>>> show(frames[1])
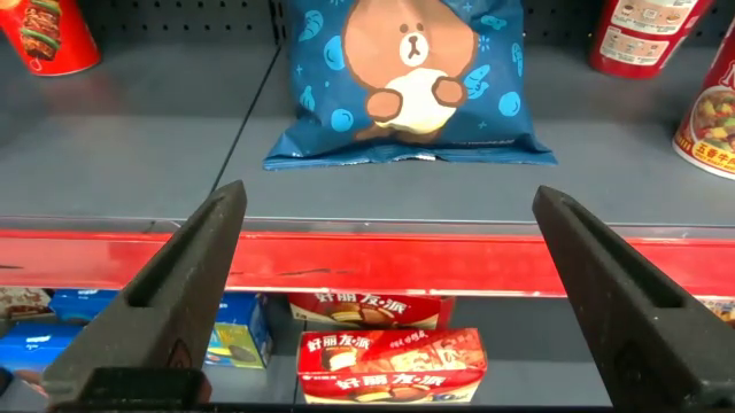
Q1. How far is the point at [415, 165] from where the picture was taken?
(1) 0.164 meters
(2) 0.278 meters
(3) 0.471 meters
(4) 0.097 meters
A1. (2)

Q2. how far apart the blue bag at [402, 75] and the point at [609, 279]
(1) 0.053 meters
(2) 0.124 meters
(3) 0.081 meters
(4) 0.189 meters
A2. (4)

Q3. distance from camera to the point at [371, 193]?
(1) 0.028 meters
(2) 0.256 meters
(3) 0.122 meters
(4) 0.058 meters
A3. (2)

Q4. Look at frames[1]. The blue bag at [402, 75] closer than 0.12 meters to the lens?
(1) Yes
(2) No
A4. (2)

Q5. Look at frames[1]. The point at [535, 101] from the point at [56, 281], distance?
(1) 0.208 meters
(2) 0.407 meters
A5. (2)

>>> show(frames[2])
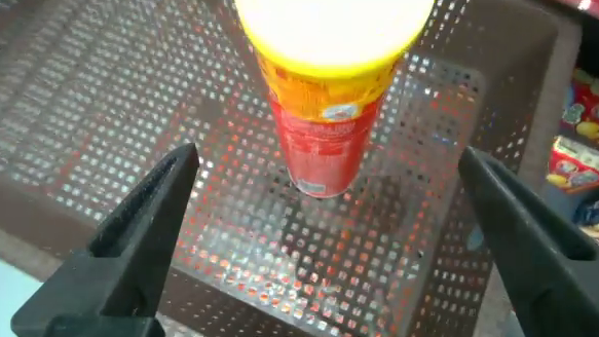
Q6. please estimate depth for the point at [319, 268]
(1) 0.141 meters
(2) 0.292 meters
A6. (2)

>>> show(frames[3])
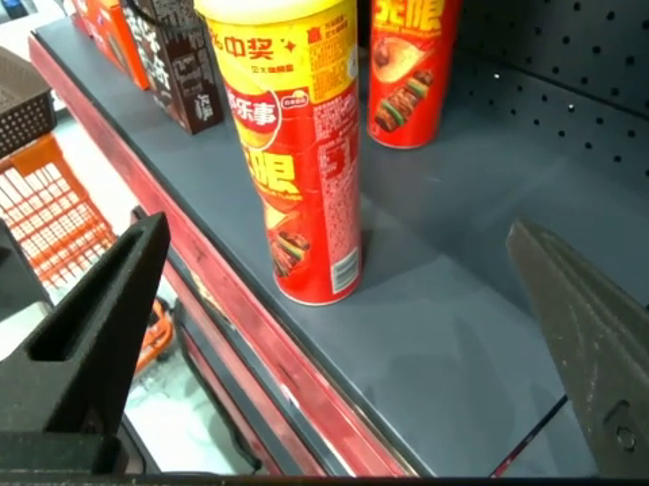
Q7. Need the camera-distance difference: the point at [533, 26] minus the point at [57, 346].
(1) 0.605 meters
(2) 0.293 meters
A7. (2)

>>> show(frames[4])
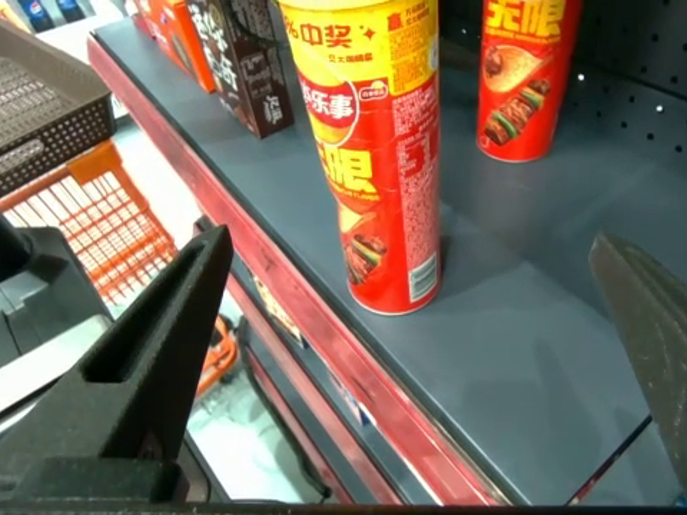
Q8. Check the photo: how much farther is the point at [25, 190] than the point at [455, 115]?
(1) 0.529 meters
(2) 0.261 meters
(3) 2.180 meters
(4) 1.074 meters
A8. (2)

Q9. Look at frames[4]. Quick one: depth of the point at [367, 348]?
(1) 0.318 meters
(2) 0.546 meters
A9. (1)

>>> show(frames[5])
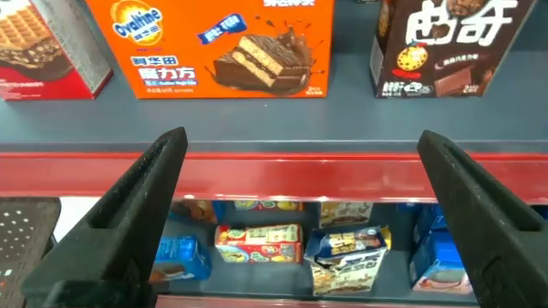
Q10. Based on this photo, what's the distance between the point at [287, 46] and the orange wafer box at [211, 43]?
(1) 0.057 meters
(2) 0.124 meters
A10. (1)

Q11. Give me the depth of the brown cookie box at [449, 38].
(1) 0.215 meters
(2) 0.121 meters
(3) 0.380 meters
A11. (1)

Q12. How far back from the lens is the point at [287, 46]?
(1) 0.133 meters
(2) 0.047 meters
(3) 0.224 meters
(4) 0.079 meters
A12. (3)

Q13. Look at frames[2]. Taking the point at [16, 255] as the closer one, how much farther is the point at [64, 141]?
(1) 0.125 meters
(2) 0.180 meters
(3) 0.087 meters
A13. (3)

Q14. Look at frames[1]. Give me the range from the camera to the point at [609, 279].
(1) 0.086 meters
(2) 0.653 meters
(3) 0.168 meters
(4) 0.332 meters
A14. (1)

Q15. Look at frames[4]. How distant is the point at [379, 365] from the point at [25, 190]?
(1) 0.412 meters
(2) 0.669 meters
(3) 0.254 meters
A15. (2)

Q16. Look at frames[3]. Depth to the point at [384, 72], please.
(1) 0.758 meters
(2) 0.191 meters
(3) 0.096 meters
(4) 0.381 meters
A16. (4)

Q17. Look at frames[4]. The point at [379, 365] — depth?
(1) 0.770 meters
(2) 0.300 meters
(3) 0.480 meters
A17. (2)

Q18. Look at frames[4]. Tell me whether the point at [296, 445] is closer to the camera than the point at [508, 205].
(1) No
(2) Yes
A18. (1)

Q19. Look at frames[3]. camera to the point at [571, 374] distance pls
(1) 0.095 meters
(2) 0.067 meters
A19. (1)

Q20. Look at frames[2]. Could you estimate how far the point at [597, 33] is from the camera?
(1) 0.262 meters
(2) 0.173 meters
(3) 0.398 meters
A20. (1)

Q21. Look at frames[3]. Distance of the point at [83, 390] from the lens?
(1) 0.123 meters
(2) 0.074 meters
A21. (2)

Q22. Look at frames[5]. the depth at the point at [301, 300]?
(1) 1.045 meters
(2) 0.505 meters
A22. (2)

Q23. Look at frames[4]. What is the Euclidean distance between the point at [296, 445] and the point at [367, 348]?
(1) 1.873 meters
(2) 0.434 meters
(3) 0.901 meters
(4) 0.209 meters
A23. (3)

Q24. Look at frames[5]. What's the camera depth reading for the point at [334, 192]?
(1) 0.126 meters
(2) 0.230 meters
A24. (2)

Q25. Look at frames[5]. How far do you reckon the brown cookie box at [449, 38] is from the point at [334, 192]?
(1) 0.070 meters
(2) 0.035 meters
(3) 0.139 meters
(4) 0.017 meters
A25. (3)

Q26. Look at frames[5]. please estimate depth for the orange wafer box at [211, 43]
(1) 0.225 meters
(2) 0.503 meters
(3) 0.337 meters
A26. (1)

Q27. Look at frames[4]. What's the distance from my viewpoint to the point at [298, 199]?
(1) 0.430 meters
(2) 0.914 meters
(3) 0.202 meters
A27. (1)

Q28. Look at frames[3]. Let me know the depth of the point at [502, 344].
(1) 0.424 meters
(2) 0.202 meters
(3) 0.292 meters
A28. (3)

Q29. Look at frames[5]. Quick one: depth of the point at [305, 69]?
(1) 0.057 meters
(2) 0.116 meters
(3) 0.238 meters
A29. (3)

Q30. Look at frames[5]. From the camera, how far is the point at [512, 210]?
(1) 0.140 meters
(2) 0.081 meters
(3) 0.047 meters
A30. (2)

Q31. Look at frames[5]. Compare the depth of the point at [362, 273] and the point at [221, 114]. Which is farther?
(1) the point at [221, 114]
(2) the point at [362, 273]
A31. (2)

